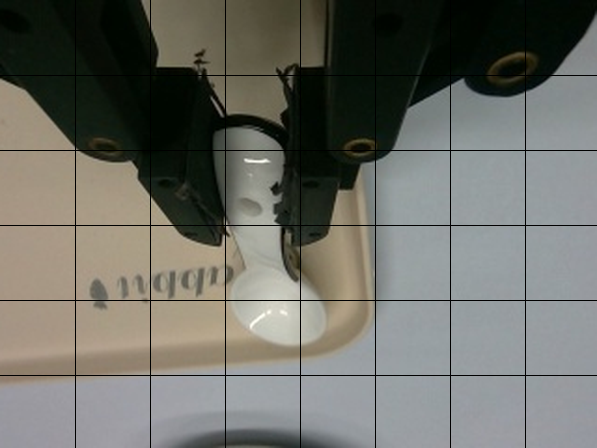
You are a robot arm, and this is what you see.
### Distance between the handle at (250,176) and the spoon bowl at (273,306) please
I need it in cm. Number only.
8.8

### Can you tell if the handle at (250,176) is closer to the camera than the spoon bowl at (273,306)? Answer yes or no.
Yes

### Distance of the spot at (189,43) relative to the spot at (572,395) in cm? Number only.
27.7

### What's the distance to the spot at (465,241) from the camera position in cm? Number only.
16.8

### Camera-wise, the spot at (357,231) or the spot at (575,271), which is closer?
spot at (357,231)

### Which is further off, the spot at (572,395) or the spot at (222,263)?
spot at (572,395)

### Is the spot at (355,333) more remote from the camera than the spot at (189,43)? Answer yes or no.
Yes

